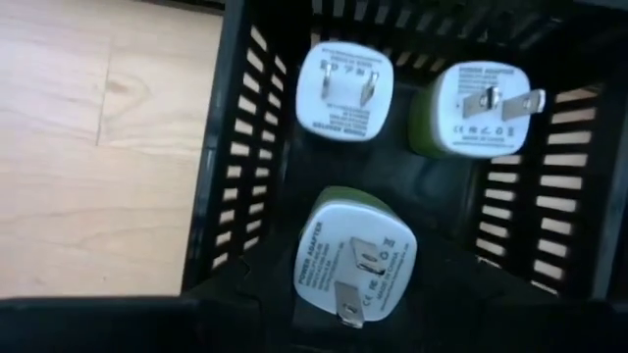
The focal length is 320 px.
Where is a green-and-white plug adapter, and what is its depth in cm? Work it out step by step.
Position in the image: (472, 112)
Edges: (475, 157), (478, 61)
Apparent span = sqrt((478 - 475)^2 + (157 - 61)^2) = 96 px
Real span ≈ 3.1 cm
Depth = focal length * real span / apparent span = 320 * 3.1 / 96 = 10.3 cm
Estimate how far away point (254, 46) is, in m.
0.097
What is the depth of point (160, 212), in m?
0.140
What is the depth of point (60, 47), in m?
0.138
